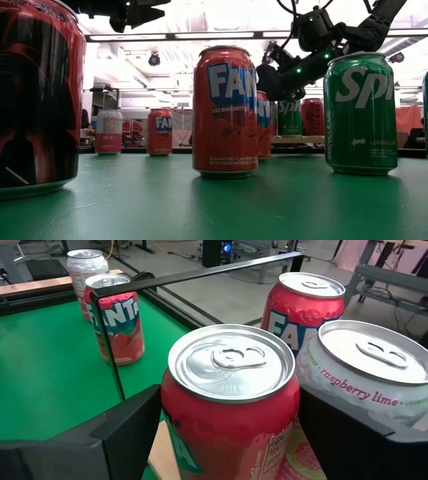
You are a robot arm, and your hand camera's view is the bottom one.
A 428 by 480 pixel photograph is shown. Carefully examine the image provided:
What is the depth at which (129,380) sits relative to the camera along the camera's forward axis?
12.16 inches

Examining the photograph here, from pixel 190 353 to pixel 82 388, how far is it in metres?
0.262

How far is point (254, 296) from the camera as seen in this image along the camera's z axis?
8.192ft

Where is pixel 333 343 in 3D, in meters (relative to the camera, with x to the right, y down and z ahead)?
(0.063, -0.008, 0.113)

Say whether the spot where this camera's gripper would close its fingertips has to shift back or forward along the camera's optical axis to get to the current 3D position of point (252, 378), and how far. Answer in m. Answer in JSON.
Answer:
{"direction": "back", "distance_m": 0.024}

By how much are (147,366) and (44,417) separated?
140mm

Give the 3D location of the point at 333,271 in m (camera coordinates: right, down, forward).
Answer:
(1.849, -1.339, 3.273)

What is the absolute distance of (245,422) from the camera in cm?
7.9

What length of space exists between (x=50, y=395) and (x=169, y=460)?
0.672ft

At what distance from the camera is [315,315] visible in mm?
167

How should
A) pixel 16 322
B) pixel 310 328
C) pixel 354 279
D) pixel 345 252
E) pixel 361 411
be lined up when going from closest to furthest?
pixel 361 411 < pixel 310 328 < pixel 16 322 < pixel 354 279 < pixel 345 252

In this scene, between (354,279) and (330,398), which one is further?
(354,279)

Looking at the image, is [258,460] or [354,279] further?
[354,279]

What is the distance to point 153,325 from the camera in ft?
1.407

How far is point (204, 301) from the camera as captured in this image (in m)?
2.319

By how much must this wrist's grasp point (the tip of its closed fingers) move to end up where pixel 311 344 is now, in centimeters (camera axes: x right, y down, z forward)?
(4.3, -2.6, 0.9)

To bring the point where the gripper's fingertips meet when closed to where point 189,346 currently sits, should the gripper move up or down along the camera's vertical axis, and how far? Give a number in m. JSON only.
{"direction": "up", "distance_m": 0.024}

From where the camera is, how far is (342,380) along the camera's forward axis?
9.8 cm

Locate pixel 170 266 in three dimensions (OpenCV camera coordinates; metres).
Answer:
(-0.608, -1.340, 3.105)

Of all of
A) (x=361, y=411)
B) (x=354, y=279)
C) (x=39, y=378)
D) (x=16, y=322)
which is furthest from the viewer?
(x=354, y=279)

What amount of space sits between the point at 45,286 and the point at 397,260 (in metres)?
2.786

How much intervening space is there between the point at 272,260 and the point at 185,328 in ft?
0.866

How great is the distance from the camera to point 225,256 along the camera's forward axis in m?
2.992

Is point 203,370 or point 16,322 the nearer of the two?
point 203,370

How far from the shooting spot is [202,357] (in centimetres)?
9.3

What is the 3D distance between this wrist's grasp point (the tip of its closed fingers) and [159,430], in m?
0.118

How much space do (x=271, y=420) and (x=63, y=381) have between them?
31.7 cm
